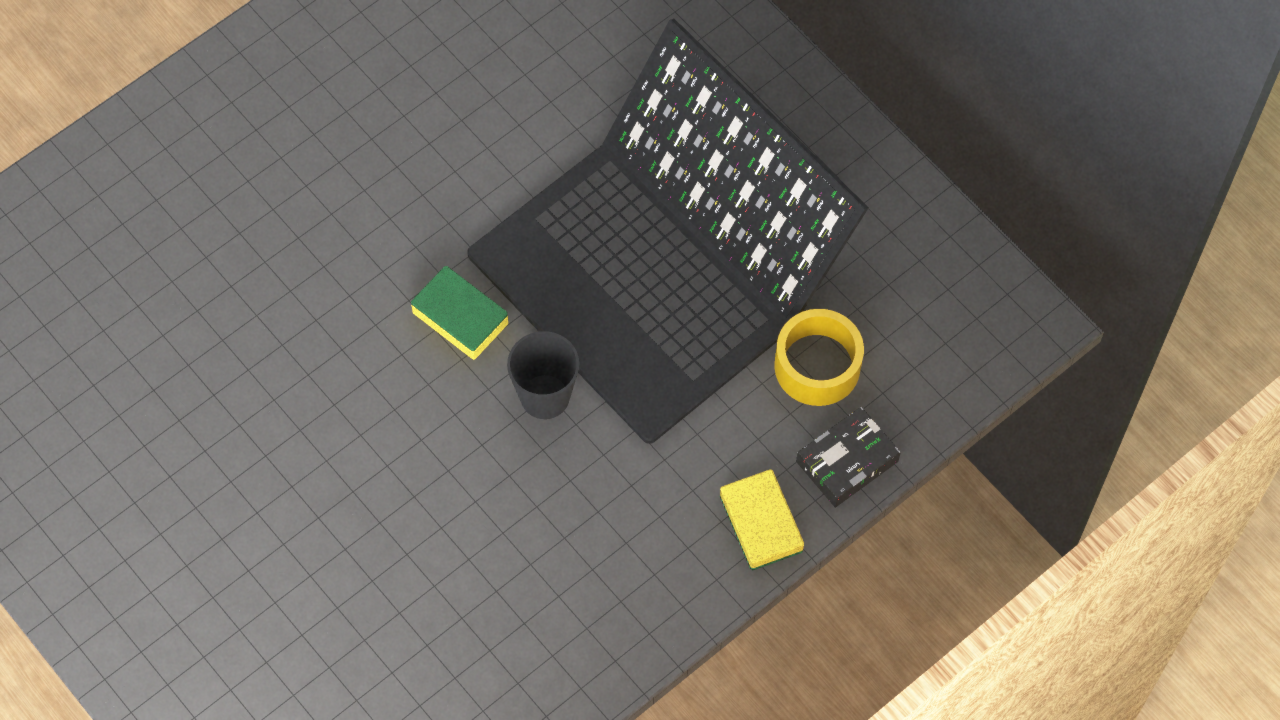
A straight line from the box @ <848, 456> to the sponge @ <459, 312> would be 0.45m long.
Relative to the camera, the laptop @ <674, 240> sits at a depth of 3.14m.
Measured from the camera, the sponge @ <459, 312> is 3.08m away.
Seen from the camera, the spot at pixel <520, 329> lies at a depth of 3.10m.
